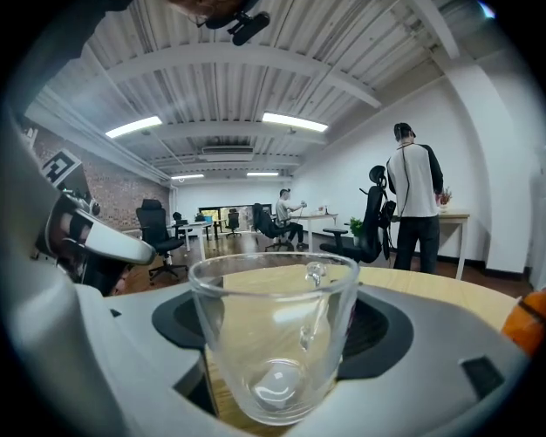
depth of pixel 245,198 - 586.1cm
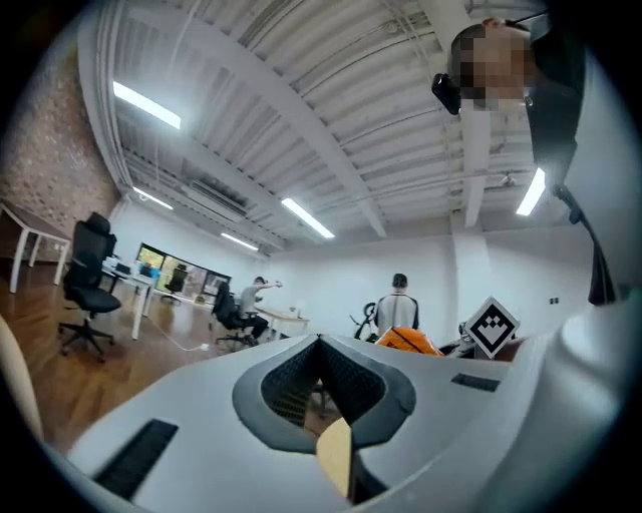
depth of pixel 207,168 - 201.4cm
